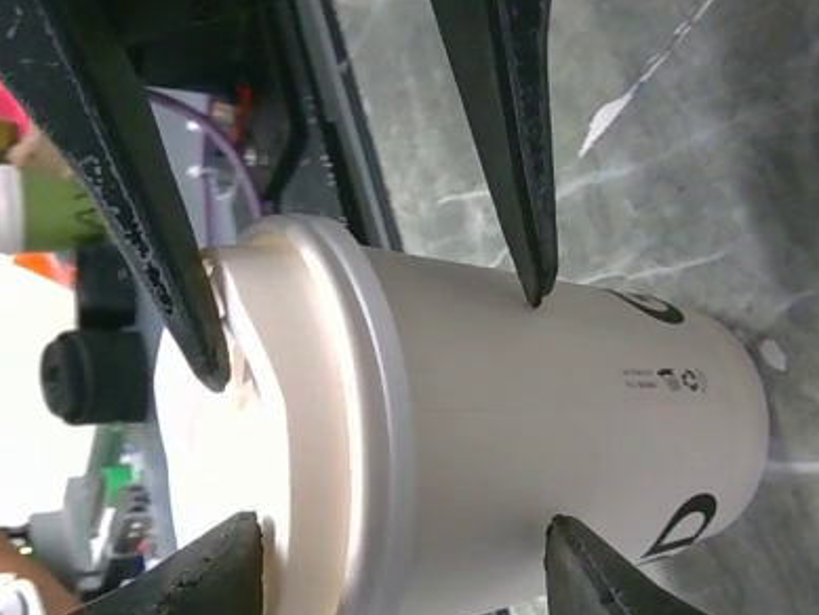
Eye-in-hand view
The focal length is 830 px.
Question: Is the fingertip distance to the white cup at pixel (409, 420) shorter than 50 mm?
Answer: yes

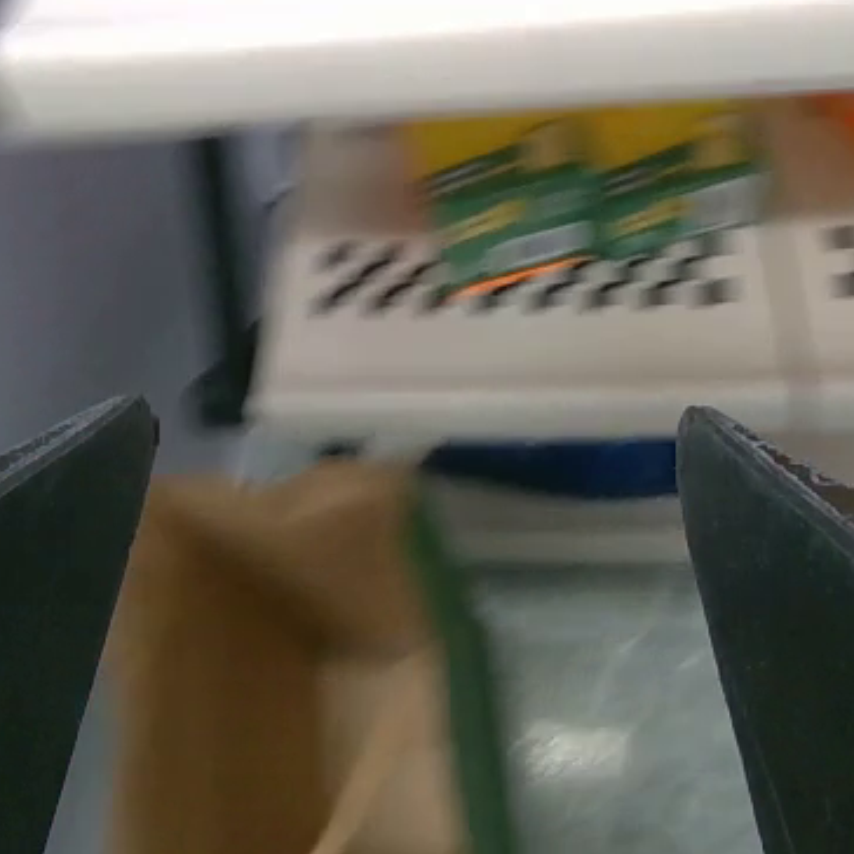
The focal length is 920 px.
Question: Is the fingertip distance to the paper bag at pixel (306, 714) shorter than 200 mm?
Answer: no

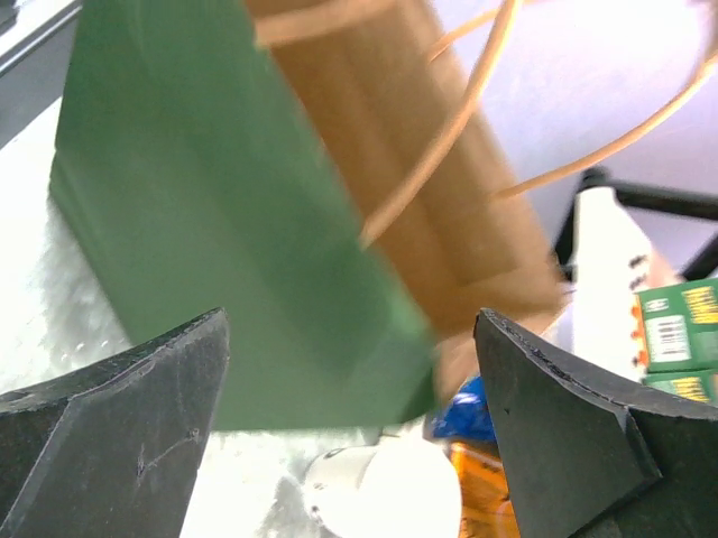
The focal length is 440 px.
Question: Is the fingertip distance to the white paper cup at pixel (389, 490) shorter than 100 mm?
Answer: no

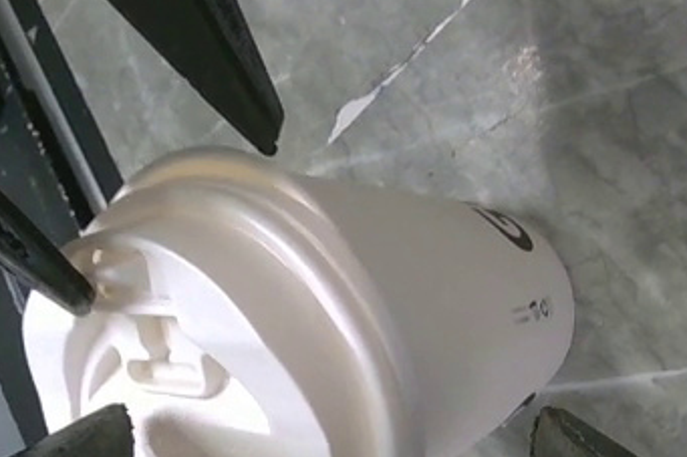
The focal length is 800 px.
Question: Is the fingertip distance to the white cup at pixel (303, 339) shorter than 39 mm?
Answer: yes

